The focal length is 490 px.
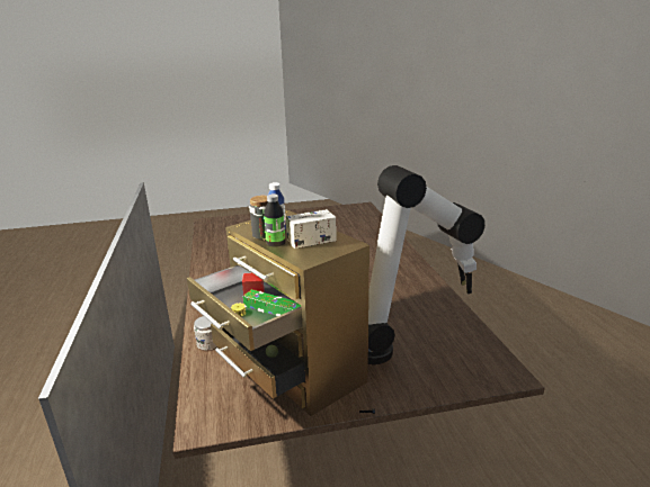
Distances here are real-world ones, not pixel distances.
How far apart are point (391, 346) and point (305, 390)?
392 millimetres

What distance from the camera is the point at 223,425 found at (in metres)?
1.41

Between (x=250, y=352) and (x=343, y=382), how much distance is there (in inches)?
12.15

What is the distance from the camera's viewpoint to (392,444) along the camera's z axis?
8.208 ft

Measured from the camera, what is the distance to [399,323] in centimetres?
188.5

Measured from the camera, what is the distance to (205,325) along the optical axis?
172.2 centimetres

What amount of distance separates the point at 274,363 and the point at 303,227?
447 mm

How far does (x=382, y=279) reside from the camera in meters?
1.57

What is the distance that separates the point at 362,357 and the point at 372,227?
1.36 m

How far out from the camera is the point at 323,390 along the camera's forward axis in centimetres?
144.3

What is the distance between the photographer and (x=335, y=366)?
144.2 cm

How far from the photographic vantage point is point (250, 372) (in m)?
1.43

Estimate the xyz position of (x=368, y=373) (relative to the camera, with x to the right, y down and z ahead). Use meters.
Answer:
(0.146, 0.438, 1.612)

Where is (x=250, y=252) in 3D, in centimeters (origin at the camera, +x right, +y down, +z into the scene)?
(-21.8, 3.0, 142.3)

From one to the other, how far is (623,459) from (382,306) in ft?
5.65

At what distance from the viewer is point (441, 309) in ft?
6.46

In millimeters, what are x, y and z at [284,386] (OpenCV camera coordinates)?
(-115, 407, 1369)
